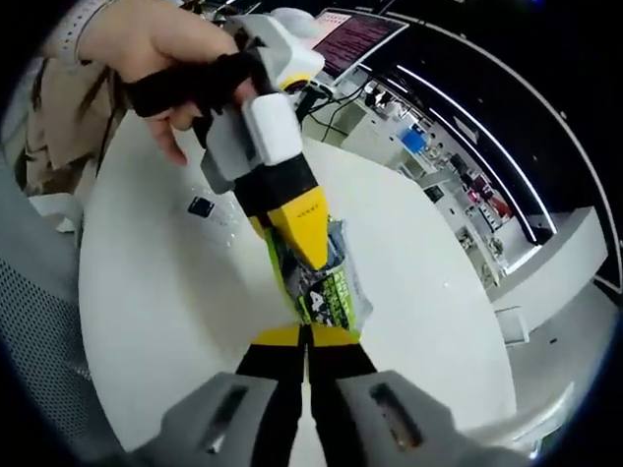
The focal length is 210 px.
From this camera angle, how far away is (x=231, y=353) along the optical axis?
0.406 feet

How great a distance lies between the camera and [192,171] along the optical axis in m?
0.204

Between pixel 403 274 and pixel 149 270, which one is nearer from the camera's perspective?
pixel 149 270

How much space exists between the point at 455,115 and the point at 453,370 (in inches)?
232.04

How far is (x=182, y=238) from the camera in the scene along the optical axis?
0.507 feet

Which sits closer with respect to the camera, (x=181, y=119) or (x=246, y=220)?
(x=181, y=119)

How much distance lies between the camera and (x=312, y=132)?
2836mm

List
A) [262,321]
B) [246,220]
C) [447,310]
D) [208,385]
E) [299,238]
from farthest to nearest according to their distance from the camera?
1. [447,310]
2. [246,220]
3. [262,321]
4. [299,238]
5. [208,385]

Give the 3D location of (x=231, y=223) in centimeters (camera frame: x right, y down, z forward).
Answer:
(-7.9, -1.0, 19.6)

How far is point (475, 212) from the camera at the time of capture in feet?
11.784

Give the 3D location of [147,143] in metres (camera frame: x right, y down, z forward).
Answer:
(-0.209, -0.116, 0.183)

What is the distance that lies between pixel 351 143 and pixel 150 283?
10.124 feet

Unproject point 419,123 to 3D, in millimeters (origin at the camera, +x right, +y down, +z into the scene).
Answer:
(3120, -3153, 4744)

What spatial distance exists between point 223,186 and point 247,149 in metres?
0.036

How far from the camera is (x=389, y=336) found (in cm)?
21.7

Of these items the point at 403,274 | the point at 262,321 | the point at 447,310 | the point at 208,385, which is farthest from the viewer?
the point at 447,310

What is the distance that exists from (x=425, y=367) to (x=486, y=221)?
492.4 centimetres

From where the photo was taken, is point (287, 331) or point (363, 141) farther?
point (363, 141)

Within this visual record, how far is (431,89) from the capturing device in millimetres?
3561

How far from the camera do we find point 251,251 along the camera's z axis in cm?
19.0

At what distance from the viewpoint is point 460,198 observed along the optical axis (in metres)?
3.284

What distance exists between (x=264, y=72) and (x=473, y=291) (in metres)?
0.845

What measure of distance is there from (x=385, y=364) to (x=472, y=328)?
0.423 m
